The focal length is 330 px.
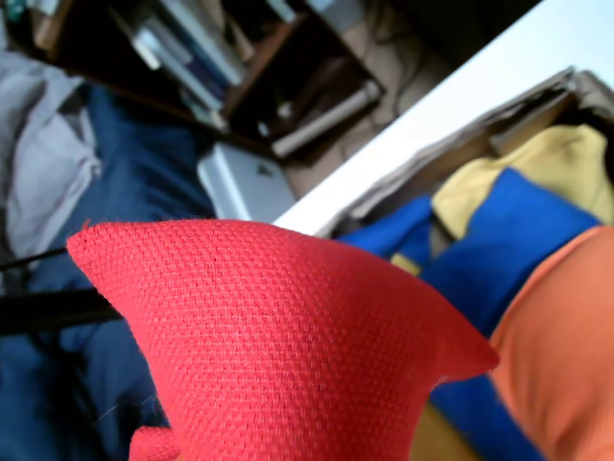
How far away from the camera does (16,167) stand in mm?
668

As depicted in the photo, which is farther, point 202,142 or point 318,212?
point 202,142

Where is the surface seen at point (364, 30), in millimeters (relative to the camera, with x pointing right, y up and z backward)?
(129, 449, -734)

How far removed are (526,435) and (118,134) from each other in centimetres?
71.2

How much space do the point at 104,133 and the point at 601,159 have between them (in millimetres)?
734

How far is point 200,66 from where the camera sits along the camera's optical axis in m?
0.57

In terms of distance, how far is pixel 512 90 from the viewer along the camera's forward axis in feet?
0.57

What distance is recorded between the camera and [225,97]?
624 mm

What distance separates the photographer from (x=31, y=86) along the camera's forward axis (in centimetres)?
63.4

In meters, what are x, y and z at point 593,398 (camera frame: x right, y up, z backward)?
(0.063, -0.035, -0.071)

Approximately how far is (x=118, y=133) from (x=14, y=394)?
1.473ft

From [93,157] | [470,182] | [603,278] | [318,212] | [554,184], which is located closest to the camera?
[603,278]

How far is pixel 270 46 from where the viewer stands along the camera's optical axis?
0.57 metres

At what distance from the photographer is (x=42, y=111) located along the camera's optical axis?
0.65 m

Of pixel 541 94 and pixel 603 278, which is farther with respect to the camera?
pixel 541 94

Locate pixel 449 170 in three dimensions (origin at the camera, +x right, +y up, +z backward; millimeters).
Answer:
(66, 30, -153)

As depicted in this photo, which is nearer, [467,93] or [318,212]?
[467,93]

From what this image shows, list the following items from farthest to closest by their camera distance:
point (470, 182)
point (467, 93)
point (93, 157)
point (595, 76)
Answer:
1. point (93, 157)
2. point (467, 93)
3. point (470, 182)
4. point (595, 76)

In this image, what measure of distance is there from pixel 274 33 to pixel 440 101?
1.542 feet

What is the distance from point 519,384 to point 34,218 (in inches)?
34.62

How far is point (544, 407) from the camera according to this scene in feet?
0.28

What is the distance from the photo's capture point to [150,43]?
0.51 meters

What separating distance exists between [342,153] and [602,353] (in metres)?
0.73
